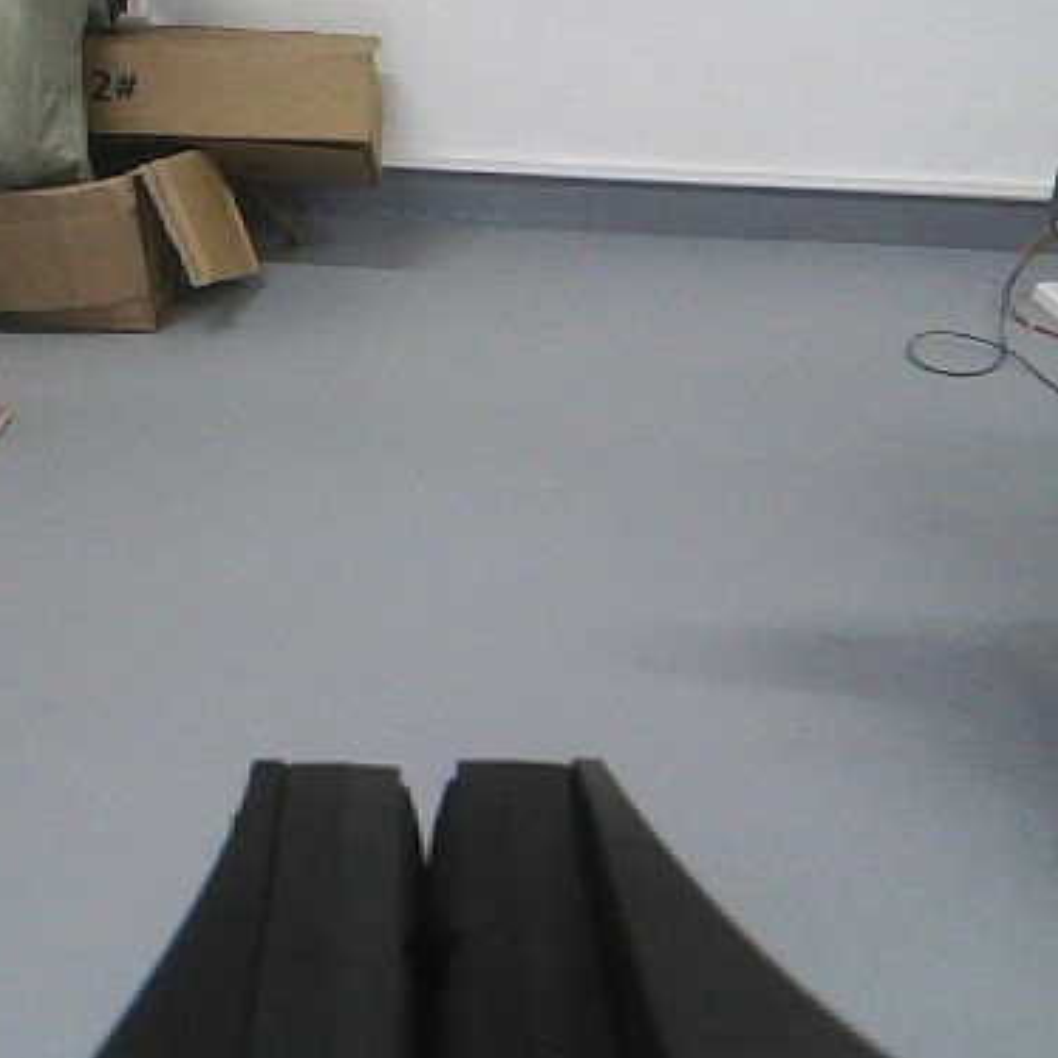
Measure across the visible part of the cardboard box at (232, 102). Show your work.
Real span ≈ 25.3 cm
Endpoints: (229, 172), (237, 28)
Span in pixels = √((237 - 229)² + (172 - 28)²) = 144 px
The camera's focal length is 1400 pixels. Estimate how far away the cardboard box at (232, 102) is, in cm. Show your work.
Depth = focal length · real span / span in pixels = 1400 · 25.3 / 144 = 246.0 cm
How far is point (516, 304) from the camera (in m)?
2.477
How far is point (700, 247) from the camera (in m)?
2.707
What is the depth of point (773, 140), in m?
2.633
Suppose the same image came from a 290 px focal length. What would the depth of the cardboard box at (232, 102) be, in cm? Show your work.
Depth = focal length · real span / span in pixels = 290 · 25.3 / 144 = 51.0 cm
